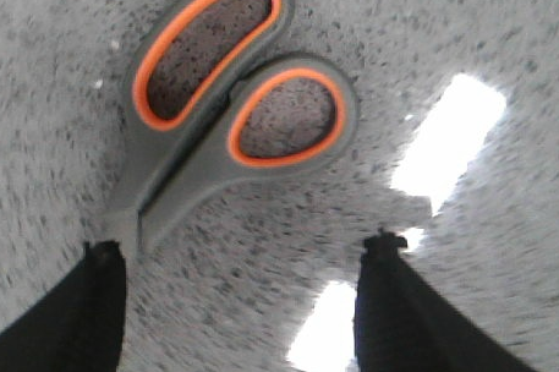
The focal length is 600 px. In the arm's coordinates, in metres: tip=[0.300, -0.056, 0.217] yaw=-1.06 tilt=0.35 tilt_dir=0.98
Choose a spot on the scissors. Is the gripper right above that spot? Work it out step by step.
Scissors: pixel (186, 156)
Spot straight below the gripper: (281, 193)
Offset right in the image ≈ -0.035 m
Offset up in the image ≈ 0.013 m
Image right, in the arm's axes = (cos(yaw), sin(yaw)) = (cos(-1.06), sin(-1.06)) = (0.489, -0.872)
Image up, in the arm's axes = (-sin(yaw), cos(yaw)) = (0.872, 0.489)
Move = offset right * image right + offset up * image up = -0.035 * (0.489, -0.872) + 0.013 * (0.872, 0.489) = (-0.006, 0.037) m
Target = tip + move = (0.300, -0.056) + (-0.006, 0.037) = (0.294, -0.019) m
Length of the move = sqrt((-0.006)^2 + 0.037^2) = 0.037 m
Lined up (within 0.02 m)? 0.037 >= 0.02, so no
